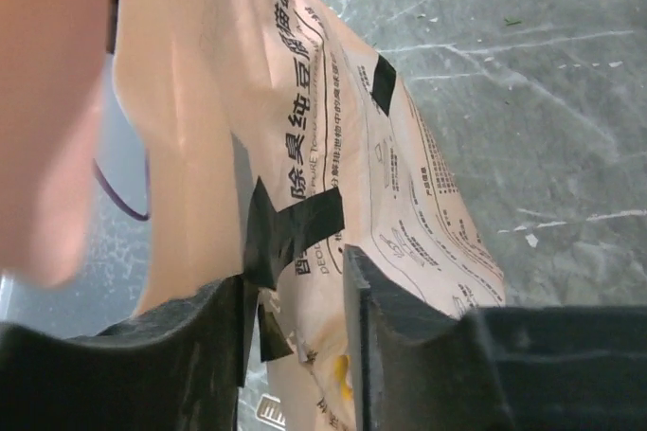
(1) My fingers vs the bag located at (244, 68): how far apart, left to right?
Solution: 0.019 metres to the left
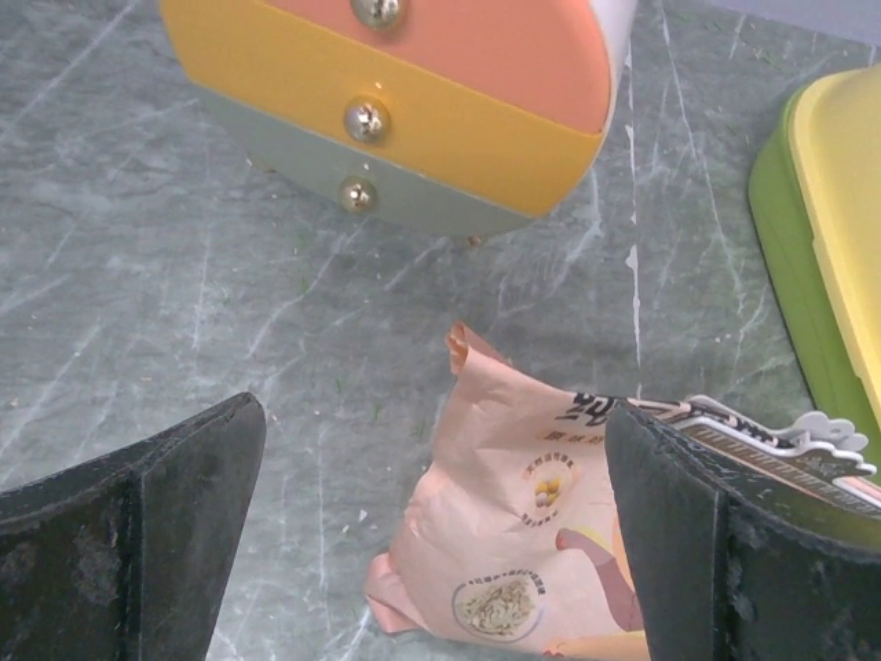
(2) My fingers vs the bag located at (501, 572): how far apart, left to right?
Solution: 0.028 metres to the right
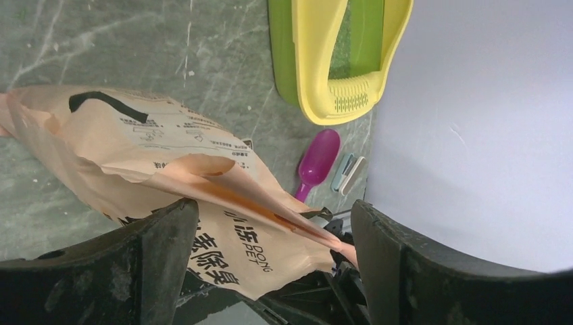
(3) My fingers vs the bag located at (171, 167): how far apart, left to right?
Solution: 0.045 metres to the left
